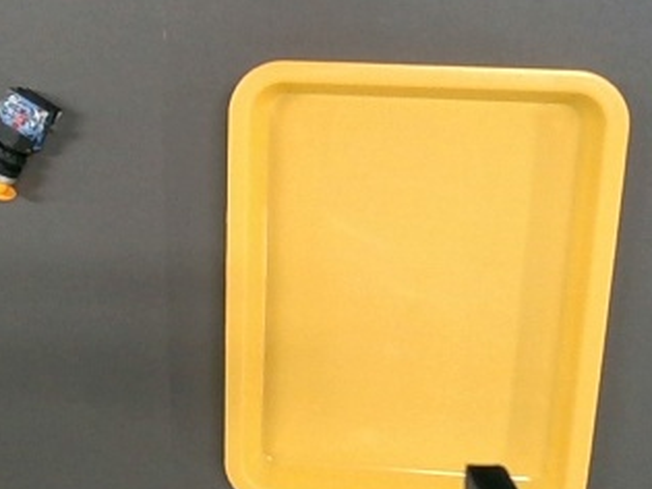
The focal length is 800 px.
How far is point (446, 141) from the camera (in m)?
0.56
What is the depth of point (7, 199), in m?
0.61
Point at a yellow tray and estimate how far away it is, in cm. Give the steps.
Pixel: (427, 293)
Opposite edges: (226, 287), (609, 300)
Apparent size = √((609 − 226)² + (300 − 287)²) = 383 px
Real size ≈ 26.7 cm
Depth = focal length × real size / apparent size = 800 × 26.7 / 383 = 55.8 cm
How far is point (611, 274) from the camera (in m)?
0.57
